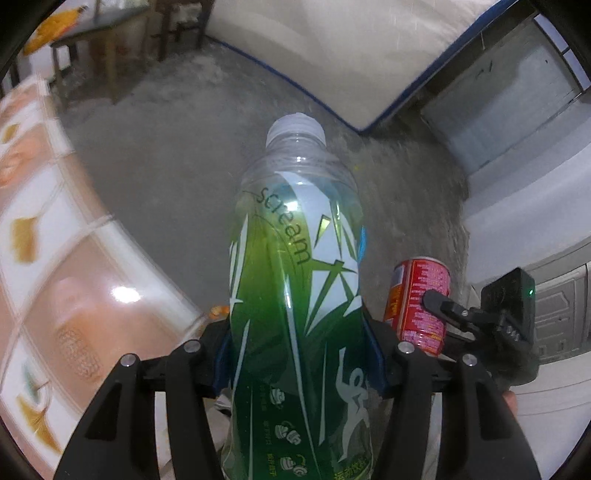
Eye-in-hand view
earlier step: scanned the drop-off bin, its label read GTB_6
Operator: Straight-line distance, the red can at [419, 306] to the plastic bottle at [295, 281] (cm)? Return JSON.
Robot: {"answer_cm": 14.2}
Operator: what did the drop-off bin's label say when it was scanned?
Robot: the label said GTB_6.
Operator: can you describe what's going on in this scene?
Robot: a black gripper is holding up a tall bottle with a green and white design in the middle of the view. there's a tiled surface on the left and a red can off to the right, next to some black hardware. behind them is a grey floor, with some wooden furniture at the top left.
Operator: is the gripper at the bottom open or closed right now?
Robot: it's closed around the thing it's holding.
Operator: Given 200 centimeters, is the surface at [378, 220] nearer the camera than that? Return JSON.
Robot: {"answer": true}
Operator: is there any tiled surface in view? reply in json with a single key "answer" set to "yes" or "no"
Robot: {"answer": "yes"}
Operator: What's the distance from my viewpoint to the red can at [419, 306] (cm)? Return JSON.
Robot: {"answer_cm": 17.3}
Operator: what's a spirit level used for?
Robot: it's used to check whether a surface is perfectly horizontal or vertical.
